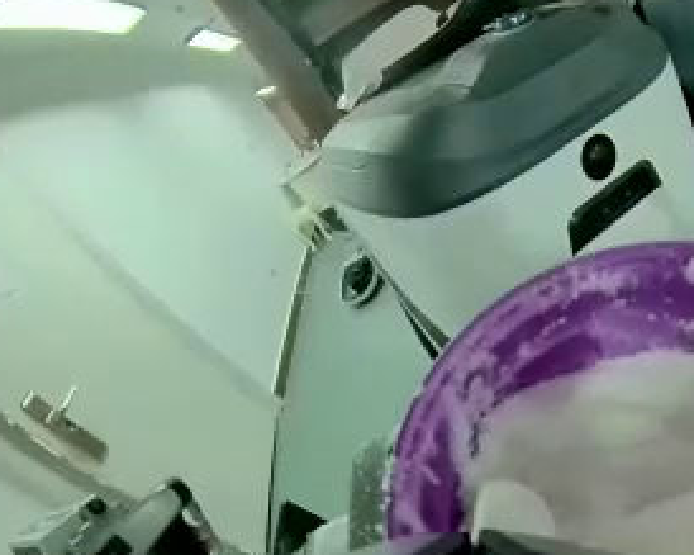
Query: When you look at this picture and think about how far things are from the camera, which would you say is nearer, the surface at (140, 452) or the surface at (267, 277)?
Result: surface at (140, 452)
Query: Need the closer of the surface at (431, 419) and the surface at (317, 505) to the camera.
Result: surface at (431, 419)
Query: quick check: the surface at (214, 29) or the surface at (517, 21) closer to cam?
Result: surface at (517, 21)
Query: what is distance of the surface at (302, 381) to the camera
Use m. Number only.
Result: 2.54
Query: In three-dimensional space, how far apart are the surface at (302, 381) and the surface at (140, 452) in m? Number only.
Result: 1.11
